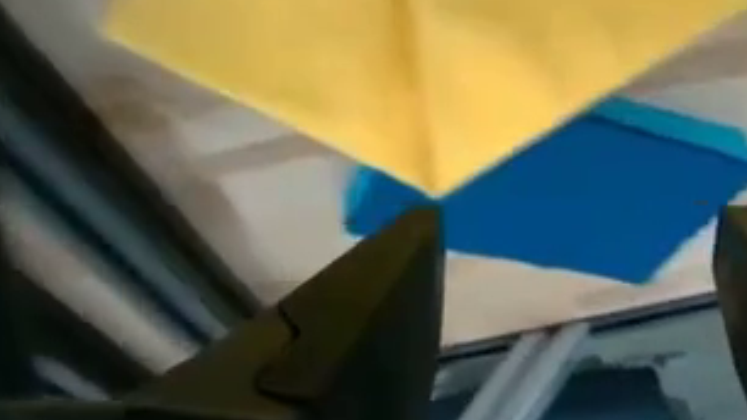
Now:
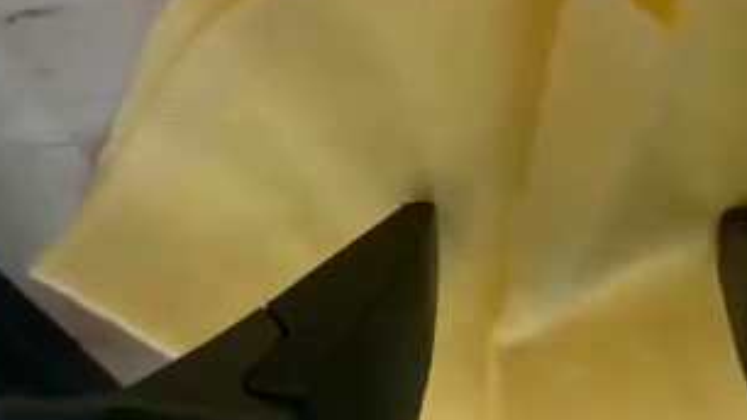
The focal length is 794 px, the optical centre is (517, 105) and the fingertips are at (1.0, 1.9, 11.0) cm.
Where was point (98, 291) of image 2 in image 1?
[141, 48]
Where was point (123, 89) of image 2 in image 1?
out of view
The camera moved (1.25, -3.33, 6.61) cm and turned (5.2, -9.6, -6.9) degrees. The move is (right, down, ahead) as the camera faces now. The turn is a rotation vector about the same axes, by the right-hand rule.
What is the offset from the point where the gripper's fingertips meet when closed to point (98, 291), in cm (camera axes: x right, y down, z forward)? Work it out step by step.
Match in image 1: (141, 48)
Lens distortion: small
Without the rotation = (141, 48) rotated by (-5.2, 9.6, 6.9) degrees = (299, 87)
Disparity in y = 87 - 291 = -204 px
Pixels from centre = 87 - 105 = -18 px
Depth = (focal length · move down - pixels from centre · move ahead) / disparity = (794 · (-3.33) - (-18) · 6.61) / (-204) = (-2644.02 - (-118.98)) / (-204) = -2525.04 / (-204) = 12.4 cm
Right of the camera = (x - centre x) · depth / focal length = (98 - 517) · 12.4 / 794 = -6.5 cm
Down from the camera = (y - centre y) · depth / focal length = (291 - 105) · 12.4 / 794 = 2.9 cm
Offset = (right, down, depth) - fingertips = (-6.5, 2.9, 12.4) - (1.0, 1.9, 11.0) = (-7.5, 1.0, 1.4) cm
Between the fingers? no
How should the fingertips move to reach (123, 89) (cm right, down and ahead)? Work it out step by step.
Match in image 1: out of view, so can't triangulate
Estimated depth ≈ 10.0 cm
Right of the camera = (x - centre x) · depth / focal length = (123 - 517) · 10.0 / 794 = -5.0 cm
Down from the camera = (y - centre y) · depth / focal length = (89 - 105) · 10.0 / 794 = -0.2 cm
Offset = (right, down, depth) - fingertips = (-5.0, -0.2, 10.0) - (1.0, 1.9, 11.0) = (-6.0, -2.1, -1.0) cm
Between the fingers? no
